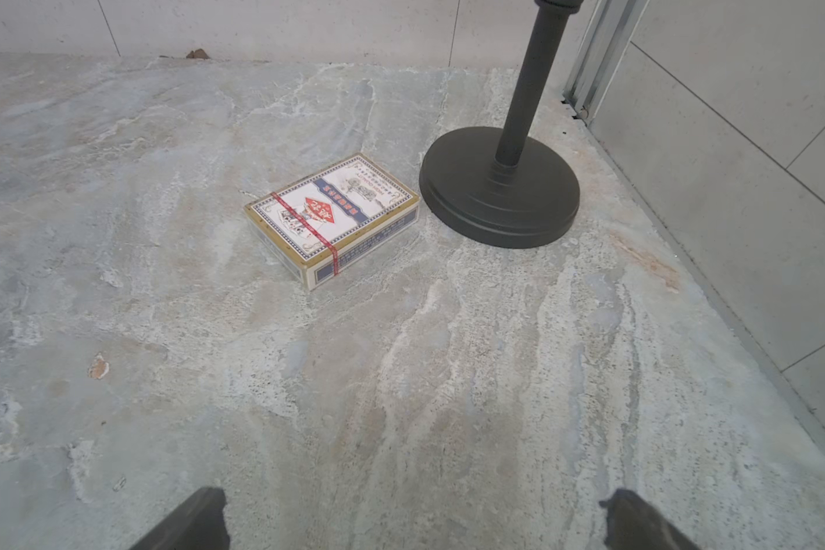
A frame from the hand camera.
Q1. What's the vertical misalignment between the gripper heading and the small box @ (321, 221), seen in the wrist cam, in m? Format: JSON Count up as positive.
A1. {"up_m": 0.013}

Q2. Which way must you shift to be aligned with the small box: left or right? Format: JSON
A2. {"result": "left"}

Q3. In the approach direction, what's the distance between the fingertips and the small box, in m? Format: JSON
A3. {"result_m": 0.159}

